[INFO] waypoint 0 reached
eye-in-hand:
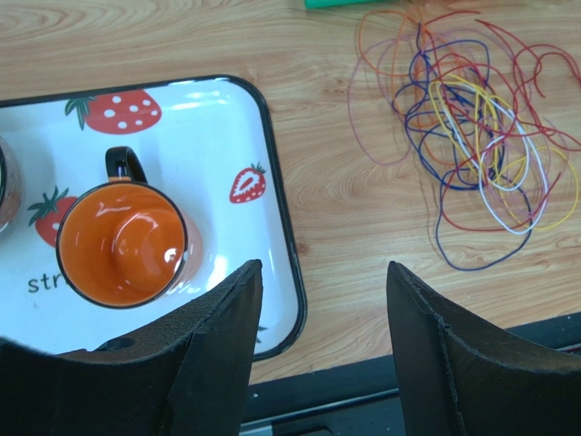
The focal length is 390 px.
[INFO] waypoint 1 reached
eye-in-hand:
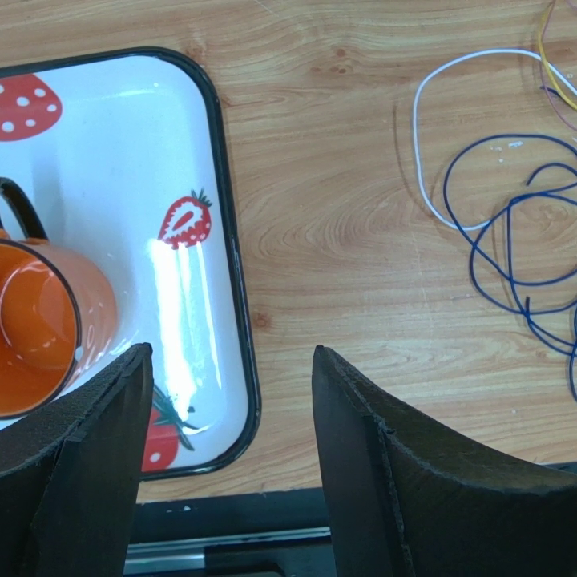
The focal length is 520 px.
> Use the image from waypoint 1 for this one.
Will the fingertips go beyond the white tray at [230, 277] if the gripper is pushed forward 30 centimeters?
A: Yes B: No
A: Yes
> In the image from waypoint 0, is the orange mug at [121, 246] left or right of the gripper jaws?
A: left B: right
A: left
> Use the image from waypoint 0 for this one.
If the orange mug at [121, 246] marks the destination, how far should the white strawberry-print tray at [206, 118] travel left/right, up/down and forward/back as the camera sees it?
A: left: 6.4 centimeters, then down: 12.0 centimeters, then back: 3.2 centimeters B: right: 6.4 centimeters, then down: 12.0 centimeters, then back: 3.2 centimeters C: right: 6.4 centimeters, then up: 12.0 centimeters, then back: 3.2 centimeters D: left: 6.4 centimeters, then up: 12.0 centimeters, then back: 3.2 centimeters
A: left: 6.4 centimeters, then down: 12.0 centimeters, then back: 3.2 centimeters
